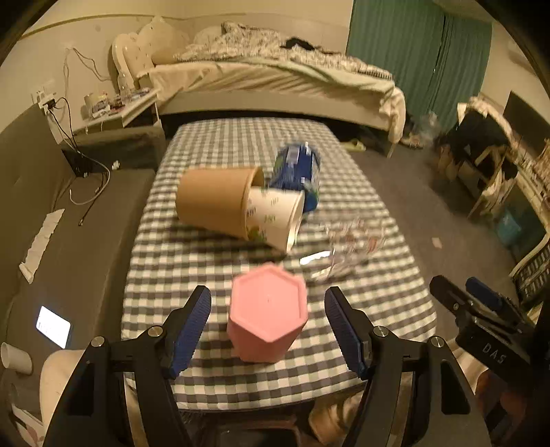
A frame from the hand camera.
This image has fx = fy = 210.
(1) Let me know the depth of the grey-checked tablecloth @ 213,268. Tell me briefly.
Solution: In this image, the depth of the grey-checked tablecloth @ 213,268 is roughly 23.9 centimeters.
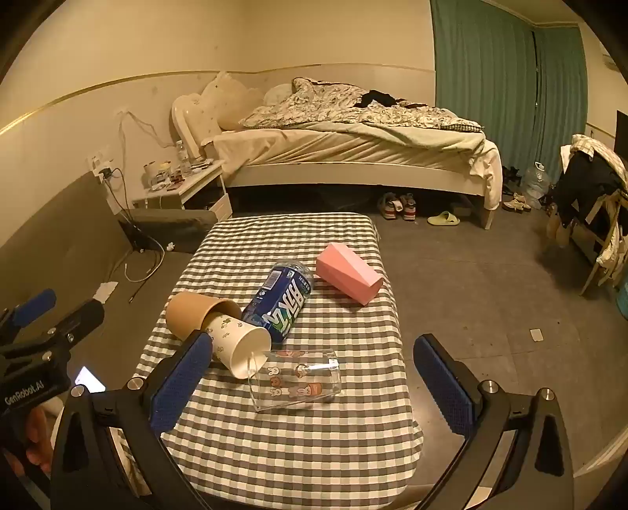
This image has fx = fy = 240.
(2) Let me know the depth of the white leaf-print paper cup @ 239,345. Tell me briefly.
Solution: In this image, the depth of the white leaf-print paper cup @ 239,345 is roughly 25.5 centimeters.
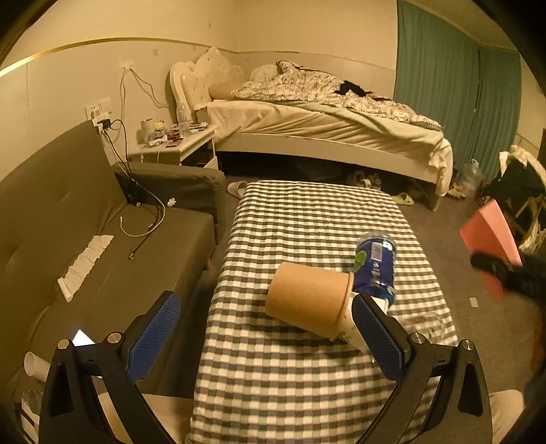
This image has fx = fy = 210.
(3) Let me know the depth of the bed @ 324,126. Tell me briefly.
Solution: In this image, the depth of the bed @ 324,126 is roughly 119.8 centimeters.
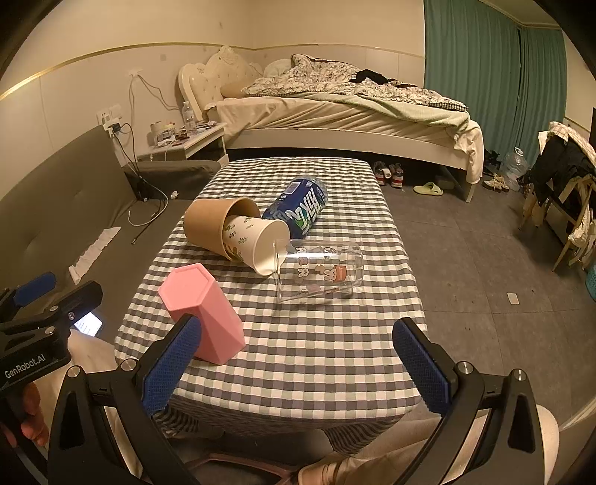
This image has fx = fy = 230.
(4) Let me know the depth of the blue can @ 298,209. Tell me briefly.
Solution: In this image, the depth of the blue can @ 298,209 is roughly 30.5 centimeters.
